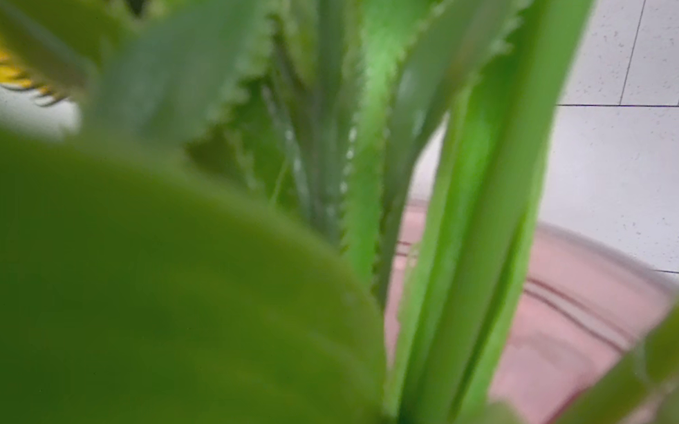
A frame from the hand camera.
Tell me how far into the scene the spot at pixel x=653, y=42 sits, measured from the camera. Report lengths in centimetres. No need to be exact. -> Maybe 37 cm.
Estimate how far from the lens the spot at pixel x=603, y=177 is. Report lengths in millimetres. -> About 410 mm from the camera.
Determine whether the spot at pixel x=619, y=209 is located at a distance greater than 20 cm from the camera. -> yep
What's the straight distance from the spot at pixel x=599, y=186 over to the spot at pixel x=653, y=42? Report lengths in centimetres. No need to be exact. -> It's about 11 cm.
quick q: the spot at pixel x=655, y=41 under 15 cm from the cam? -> nope
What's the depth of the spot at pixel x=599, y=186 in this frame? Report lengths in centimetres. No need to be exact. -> Maybe 41 cm.
